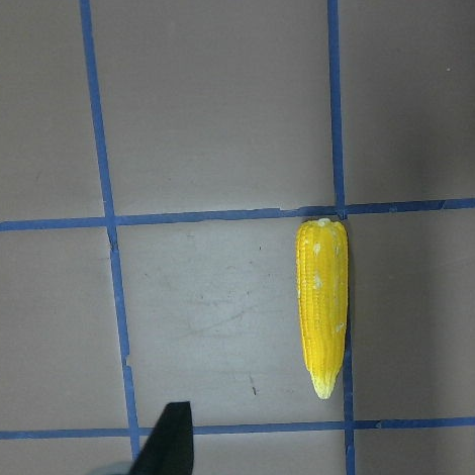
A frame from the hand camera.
Straight-line range from the fingertips to the corn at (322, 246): 0.276 meters.
